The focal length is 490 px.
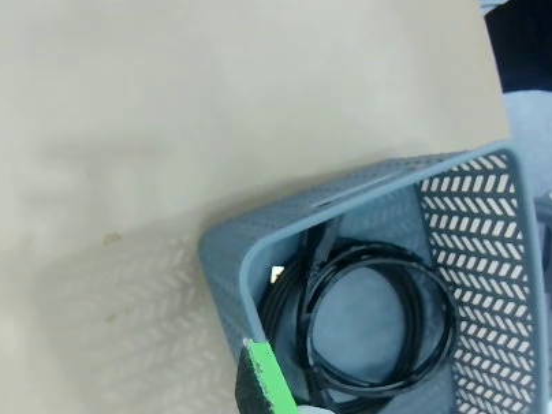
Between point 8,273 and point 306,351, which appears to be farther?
point 306,351

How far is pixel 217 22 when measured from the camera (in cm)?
35.9

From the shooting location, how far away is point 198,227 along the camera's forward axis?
14.37 inches

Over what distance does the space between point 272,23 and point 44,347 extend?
0.999 ft

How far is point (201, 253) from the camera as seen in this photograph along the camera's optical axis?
0.363 m

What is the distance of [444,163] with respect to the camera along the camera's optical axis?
29.8cm

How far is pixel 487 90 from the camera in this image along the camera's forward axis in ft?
1.527

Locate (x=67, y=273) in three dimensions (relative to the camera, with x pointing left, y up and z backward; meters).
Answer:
(0.149, -0.048, -0.331)

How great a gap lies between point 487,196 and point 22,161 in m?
0.347

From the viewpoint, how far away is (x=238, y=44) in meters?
0.366

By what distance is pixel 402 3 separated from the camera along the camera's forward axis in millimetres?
420

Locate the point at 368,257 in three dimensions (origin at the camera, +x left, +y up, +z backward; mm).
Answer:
(-77, -42, -406)

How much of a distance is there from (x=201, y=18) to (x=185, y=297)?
0.212 metres

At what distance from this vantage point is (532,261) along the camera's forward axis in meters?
0.343

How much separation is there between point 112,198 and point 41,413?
0.176 meters

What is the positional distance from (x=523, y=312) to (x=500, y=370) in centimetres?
7.7

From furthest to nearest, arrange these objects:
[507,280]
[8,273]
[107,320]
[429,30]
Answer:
1. [429,30]
2. [507,280]
3. [107,320]
4. [8,273]

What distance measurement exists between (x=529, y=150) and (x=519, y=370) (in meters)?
1.427

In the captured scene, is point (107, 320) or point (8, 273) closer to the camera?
point (8, 273)

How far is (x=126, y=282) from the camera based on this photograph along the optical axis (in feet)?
1.139

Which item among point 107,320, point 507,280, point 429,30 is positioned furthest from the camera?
point 429,30

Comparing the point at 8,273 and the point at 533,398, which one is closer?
the point at 8,273

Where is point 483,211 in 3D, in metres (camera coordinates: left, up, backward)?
(-0.167, -0.003, -0.375)
